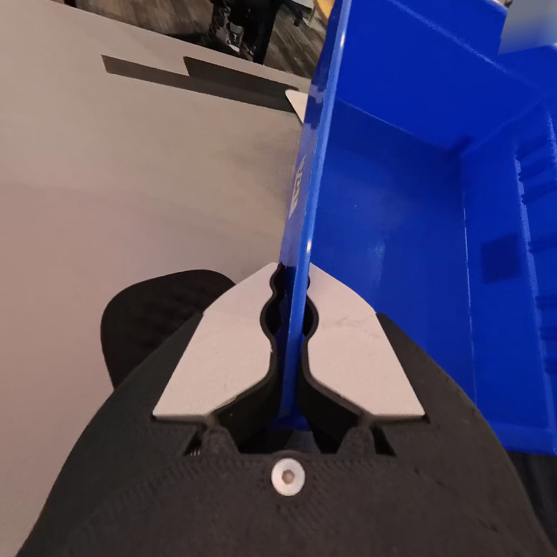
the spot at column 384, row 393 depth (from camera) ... 6.5 cm
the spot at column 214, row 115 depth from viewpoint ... 46.3 cm
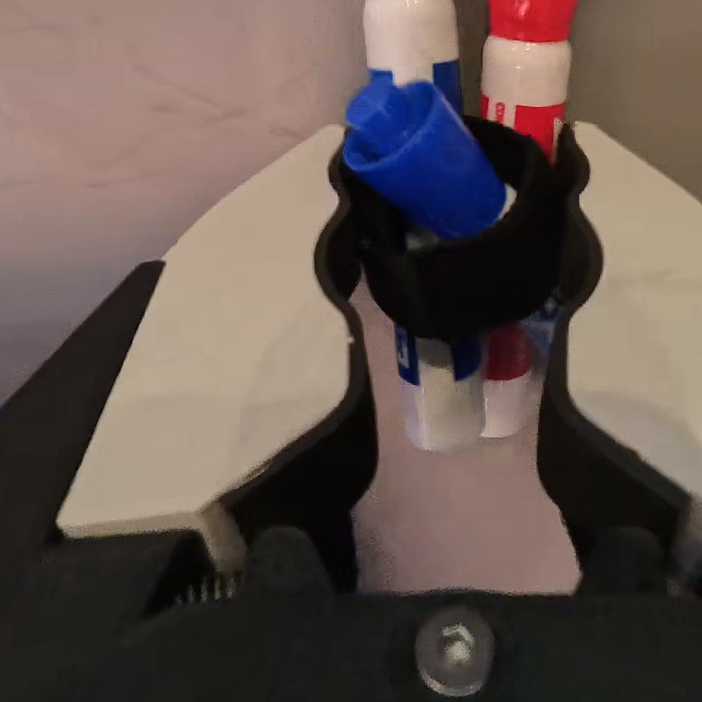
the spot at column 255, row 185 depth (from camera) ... 10.5 cm
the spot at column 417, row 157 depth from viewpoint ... 9.4 cm
